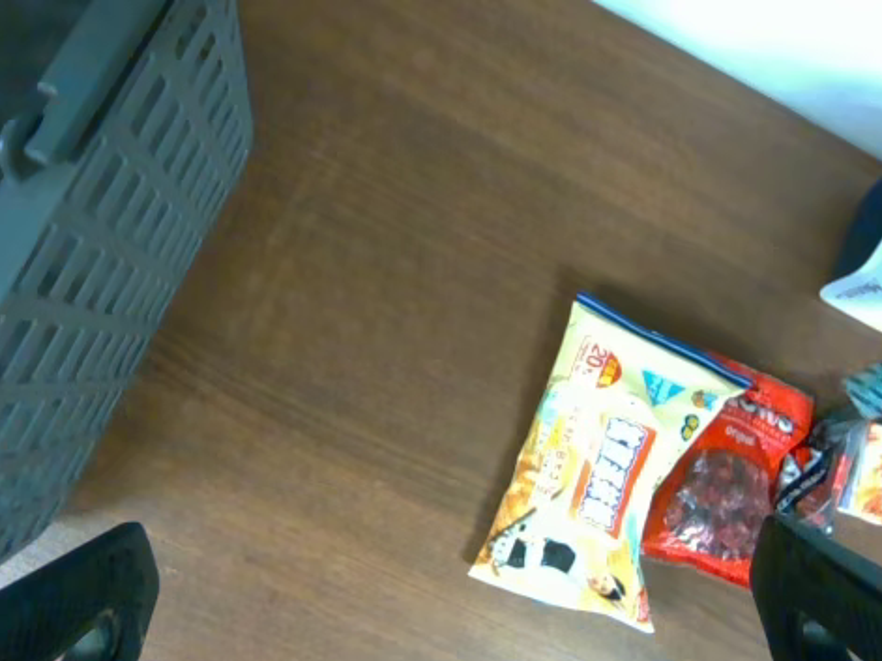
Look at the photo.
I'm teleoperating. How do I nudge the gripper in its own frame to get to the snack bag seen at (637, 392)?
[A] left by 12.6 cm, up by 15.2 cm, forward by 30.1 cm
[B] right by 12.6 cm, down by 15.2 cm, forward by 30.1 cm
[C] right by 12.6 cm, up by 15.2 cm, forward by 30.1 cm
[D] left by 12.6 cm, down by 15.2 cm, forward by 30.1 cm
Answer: [B] right by 12.6 cm, down by 15.2 cm, forward by 30.1 cm
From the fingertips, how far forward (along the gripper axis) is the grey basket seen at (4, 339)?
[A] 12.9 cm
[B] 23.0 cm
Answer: [A] 12.9 cm
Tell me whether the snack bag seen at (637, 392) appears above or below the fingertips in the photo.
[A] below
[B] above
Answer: [B] above
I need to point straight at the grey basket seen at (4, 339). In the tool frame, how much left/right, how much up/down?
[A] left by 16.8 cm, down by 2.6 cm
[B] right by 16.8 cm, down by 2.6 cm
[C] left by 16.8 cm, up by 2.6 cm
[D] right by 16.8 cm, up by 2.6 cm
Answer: [A] left by 16.8 cm, down by 2.6 cm
